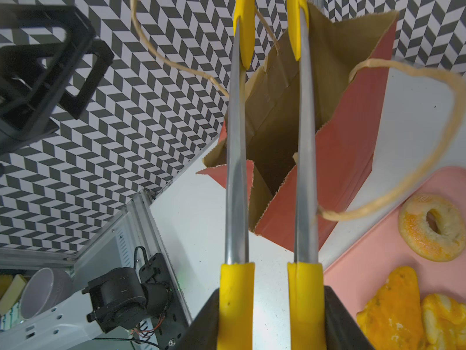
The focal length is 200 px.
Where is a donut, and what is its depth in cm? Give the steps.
Pixel: (432, 231)
Edges: (411, 249), (454, 205)
Span in the image = sqrt((454 - 411)^2 + (249 - 205)^2) = 62 px
Actual span: about 9.4 cm
Distance from the camera = focal length * actual span / span in the image = 200 * 9.4 / 62 = 30.3 cm
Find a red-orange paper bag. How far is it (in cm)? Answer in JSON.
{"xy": [349, 41], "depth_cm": 19.3}
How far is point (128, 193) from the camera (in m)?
0.566
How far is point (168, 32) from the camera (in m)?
0.414
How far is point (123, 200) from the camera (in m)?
0.572
